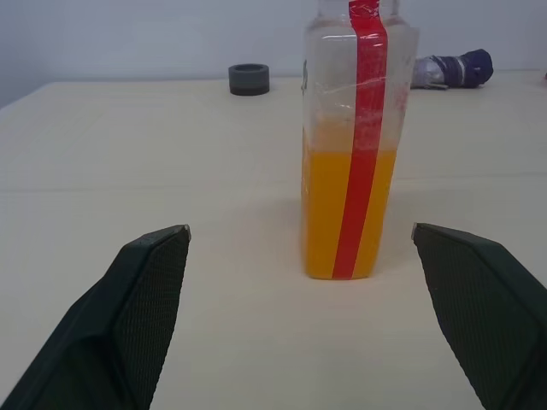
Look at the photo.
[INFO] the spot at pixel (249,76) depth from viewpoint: 50.0 cm
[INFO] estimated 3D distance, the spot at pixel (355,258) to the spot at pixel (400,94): 9.0 cm
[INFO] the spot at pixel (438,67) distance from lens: 50.8 cm
